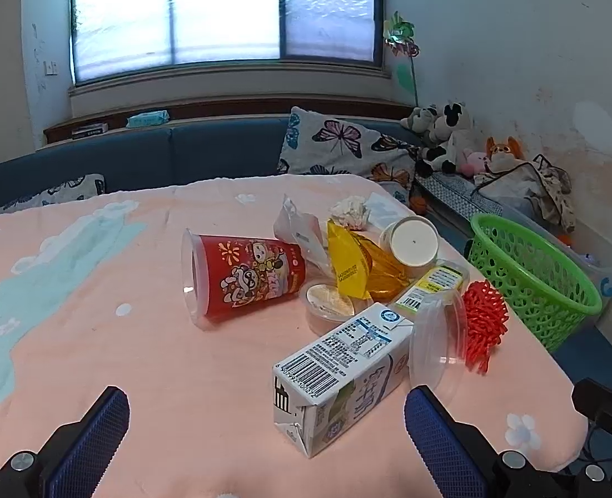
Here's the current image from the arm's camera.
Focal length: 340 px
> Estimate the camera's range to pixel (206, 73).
1.83 m
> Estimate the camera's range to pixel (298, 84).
1.99 m
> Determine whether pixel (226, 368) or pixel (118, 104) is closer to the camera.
pixel (226, 368)
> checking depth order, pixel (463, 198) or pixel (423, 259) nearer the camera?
pixel (423, 259)
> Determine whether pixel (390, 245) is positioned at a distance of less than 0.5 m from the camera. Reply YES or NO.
YES
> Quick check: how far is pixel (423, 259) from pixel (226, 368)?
0.21 m
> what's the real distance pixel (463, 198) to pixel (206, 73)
1.58 m
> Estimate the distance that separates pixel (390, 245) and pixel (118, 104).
2.07 m
